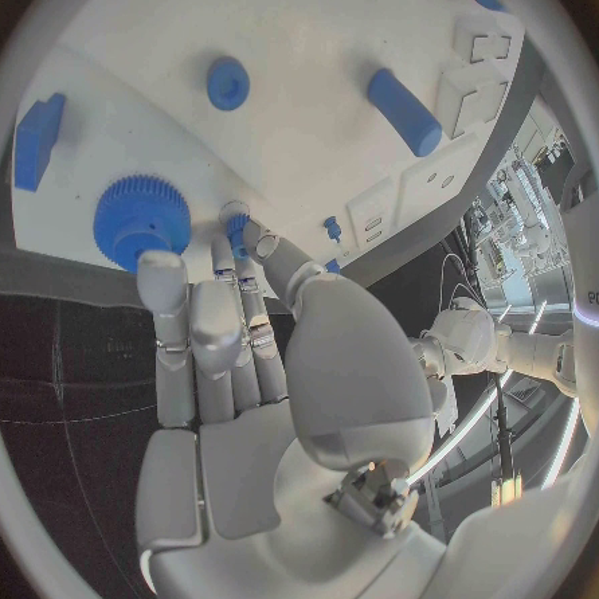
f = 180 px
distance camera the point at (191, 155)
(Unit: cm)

Approx. 6.9 centimeters

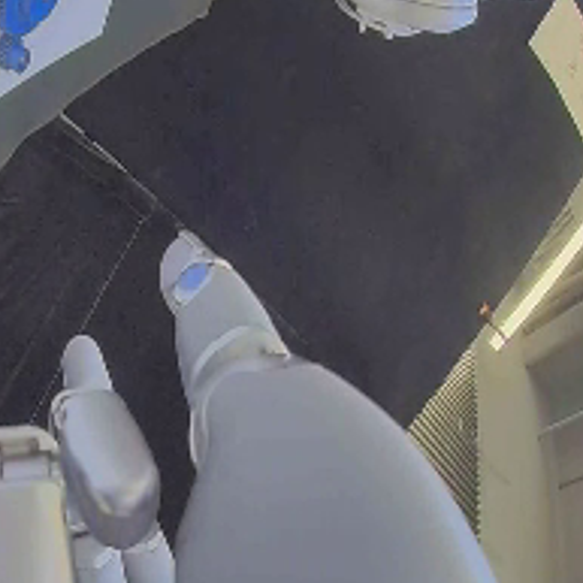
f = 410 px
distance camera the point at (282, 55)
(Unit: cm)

Approx. 88.9 centimeters

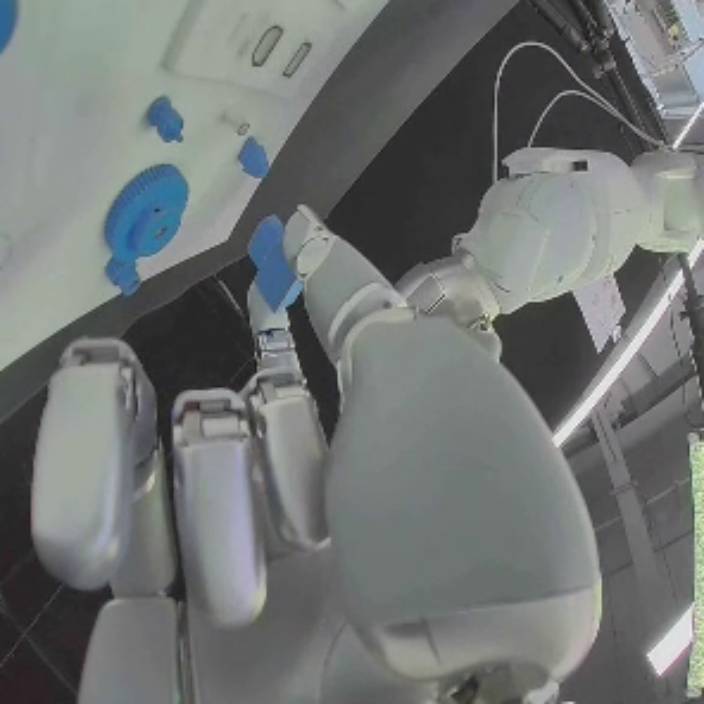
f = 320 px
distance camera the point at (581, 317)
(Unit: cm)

Approx. 97.1 centimeters

